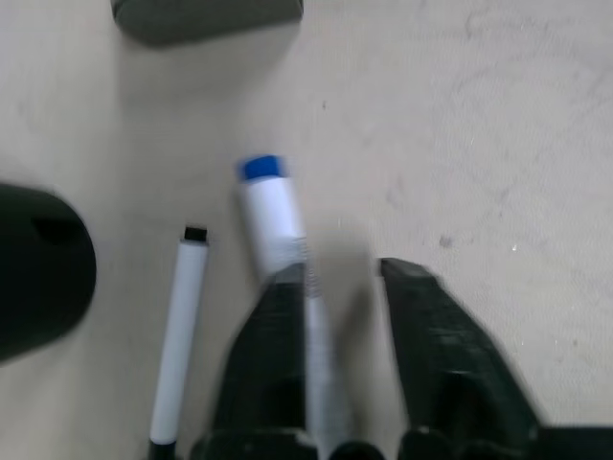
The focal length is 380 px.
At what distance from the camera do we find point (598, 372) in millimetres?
108

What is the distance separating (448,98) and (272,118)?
2.19 inches

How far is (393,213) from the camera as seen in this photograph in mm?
119

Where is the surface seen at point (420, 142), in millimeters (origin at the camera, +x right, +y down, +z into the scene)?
(35, -28, 118)

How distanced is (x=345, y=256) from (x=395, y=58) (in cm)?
6.4

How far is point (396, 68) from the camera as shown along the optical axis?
0.119 meters

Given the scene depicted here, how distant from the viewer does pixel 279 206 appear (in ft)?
0.370

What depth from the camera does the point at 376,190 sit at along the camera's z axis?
0.120 meters

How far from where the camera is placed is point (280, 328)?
72 mm

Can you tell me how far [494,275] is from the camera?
0.114m

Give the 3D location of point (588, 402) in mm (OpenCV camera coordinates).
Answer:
(81, 50, 109)

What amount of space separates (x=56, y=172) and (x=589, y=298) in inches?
7.16

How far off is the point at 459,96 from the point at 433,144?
16mm

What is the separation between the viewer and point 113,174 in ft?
0.447

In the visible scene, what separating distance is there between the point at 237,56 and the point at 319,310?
3.48 inches

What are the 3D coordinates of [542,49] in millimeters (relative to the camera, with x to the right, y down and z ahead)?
(70, -54, 112)

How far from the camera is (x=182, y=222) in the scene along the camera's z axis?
13.0 cm

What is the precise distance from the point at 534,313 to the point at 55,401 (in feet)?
0.545
